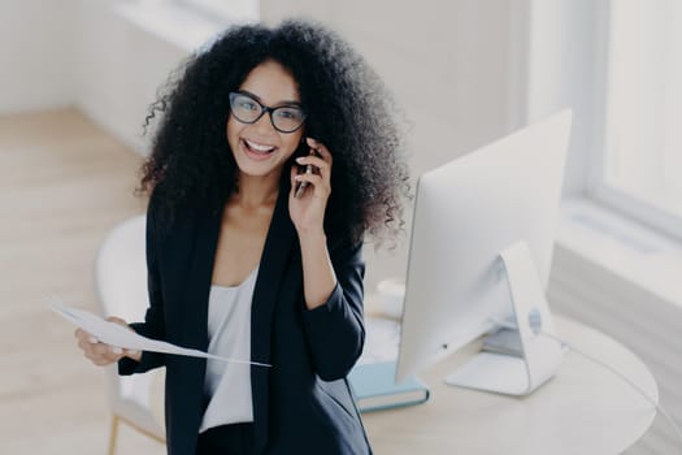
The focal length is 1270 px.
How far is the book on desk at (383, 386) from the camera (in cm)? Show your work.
Opposite edges: (353, 395), (425, 384)
Physical span ≈ 14.4 cm
Span in pixels = √((425 - 353)² + (395 - 384)²) = 73 px
Depth = focal length × physical span / span in pixels = 1270 × 14.4 / 73 = 250.5 cm
